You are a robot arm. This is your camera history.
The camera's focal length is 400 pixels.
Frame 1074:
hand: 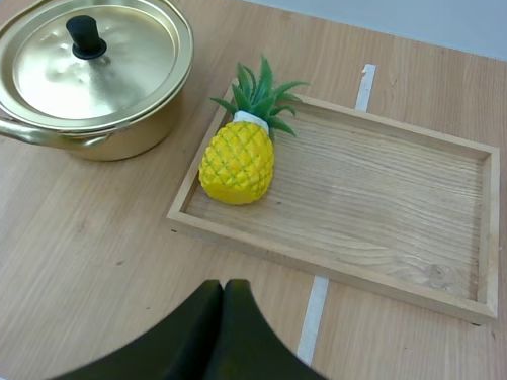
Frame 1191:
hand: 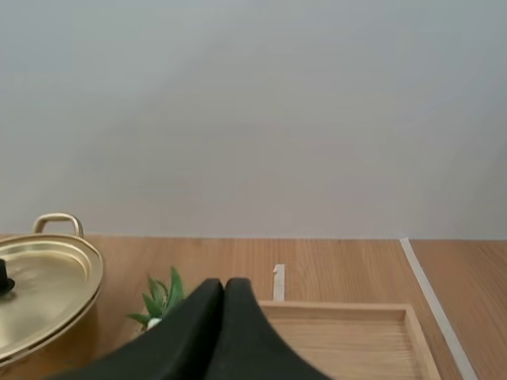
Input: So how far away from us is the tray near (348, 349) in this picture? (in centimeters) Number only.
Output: 34.8
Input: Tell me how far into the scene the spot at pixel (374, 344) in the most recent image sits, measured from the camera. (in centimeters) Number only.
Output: 35.2
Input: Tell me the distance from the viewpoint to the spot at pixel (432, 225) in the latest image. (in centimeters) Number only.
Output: 50.6
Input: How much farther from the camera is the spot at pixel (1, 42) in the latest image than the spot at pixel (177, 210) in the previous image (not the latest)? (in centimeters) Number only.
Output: 12.1
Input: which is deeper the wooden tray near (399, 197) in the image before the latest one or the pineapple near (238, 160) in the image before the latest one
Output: wooden tray
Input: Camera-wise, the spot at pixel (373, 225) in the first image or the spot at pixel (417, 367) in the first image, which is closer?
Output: spot at pixel (417, 367) in the first image
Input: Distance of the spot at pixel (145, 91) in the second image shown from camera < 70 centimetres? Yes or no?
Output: yes
